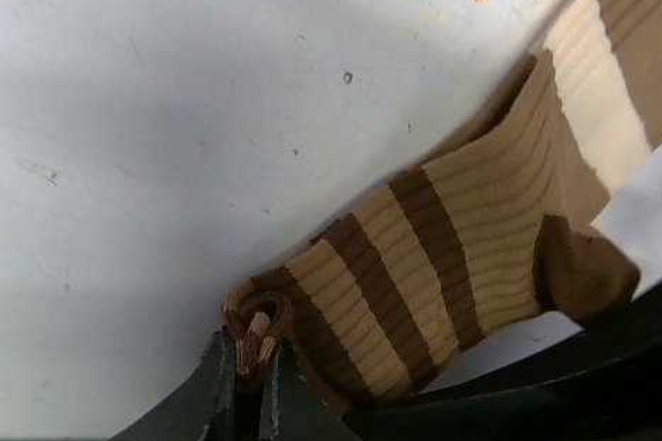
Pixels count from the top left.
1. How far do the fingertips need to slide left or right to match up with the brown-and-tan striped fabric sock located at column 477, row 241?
Right: 0.066 m.
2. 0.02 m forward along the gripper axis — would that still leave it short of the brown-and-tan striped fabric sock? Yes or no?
Yes.
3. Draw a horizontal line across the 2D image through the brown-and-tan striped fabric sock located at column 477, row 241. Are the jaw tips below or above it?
Below.
